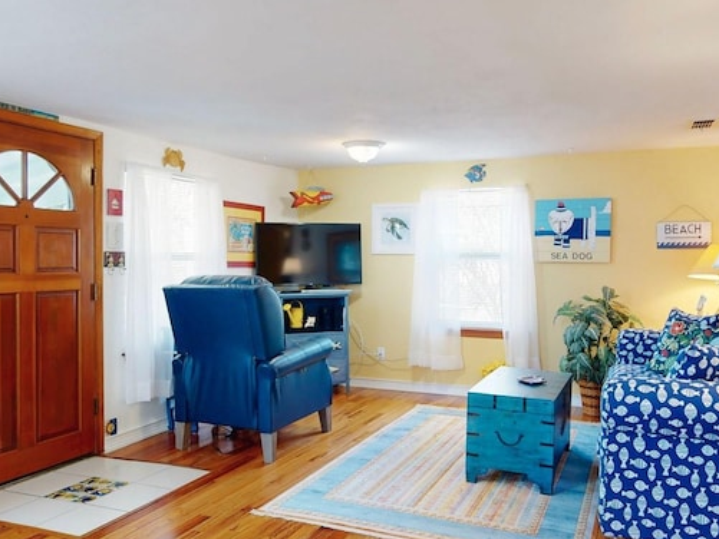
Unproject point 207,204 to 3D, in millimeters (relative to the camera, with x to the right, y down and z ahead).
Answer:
(-1210, -522, 4889)

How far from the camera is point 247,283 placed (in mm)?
3689

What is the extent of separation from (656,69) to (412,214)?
126 inches

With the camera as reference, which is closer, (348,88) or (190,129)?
(348,88)

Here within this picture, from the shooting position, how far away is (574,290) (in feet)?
16.9

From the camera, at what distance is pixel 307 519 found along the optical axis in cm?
296

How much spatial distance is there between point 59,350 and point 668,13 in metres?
3.65

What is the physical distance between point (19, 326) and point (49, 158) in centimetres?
100

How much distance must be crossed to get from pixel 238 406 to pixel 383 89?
212 cm

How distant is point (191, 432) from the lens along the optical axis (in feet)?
14.2

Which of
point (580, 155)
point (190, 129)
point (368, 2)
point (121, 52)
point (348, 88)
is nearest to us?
point (368, 2)

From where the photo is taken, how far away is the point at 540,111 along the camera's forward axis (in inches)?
140

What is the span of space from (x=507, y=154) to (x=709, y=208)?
1.66m

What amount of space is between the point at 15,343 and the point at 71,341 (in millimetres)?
362

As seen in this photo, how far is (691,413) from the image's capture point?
2223mm

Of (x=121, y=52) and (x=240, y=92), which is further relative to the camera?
(x=240, y=92)

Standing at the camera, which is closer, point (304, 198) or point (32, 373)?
point (32, 373)

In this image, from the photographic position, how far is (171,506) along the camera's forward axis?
3.14 meters

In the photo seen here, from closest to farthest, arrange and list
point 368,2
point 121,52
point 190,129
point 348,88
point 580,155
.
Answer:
point 368,2 → point 121,52 → point 348,88 → point 190,129 → point 580,155

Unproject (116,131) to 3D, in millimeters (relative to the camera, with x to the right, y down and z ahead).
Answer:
(-1633, -936, 4160)

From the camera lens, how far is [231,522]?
9.69ft

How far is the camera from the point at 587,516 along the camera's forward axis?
9.55ft

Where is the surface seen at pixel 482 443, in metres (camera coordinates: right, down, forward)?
(0.69, 0.97, 3.33)
